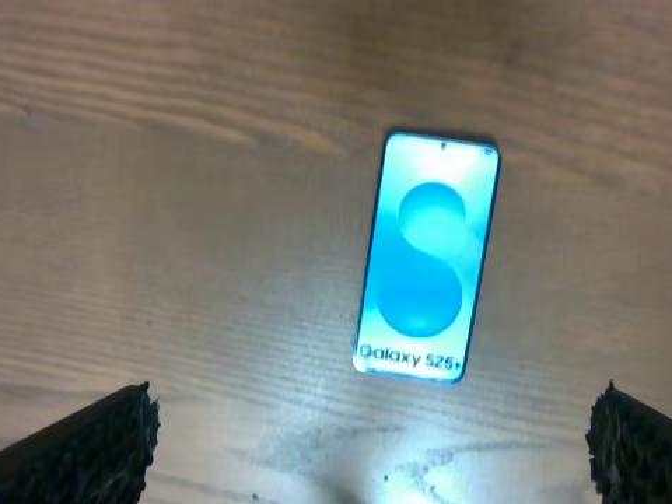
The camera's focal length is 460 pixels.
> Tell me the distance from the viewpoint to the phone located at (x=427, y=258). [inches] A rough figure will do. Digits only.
11
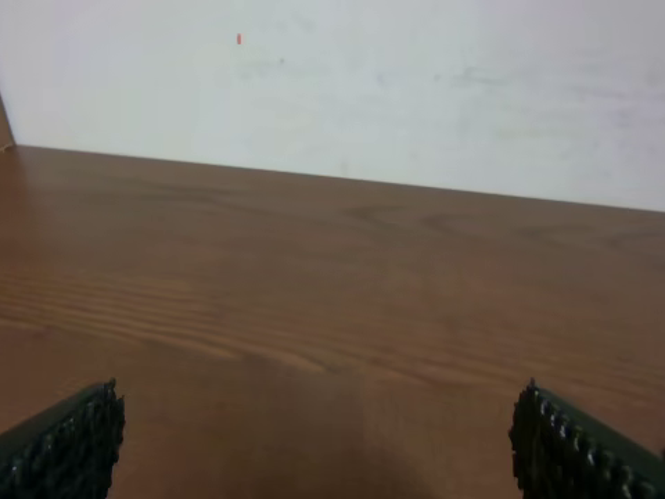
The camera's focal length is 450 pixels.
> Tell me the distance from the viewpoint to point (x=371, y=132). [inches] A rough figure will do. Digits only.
23
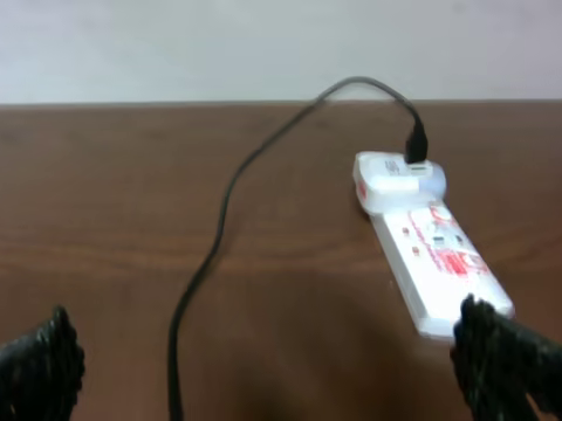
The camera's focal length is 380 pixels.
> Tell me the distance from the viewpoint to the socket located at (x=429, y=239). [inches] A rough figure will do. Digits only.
12
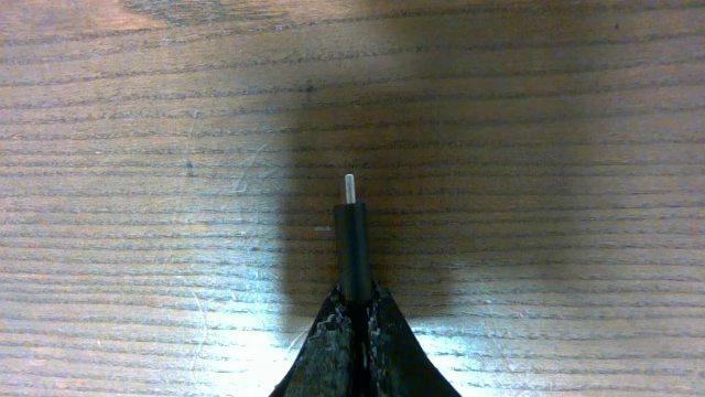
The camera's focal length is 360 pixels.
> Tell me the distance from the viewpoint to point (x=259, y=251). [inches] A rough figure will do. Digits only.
4
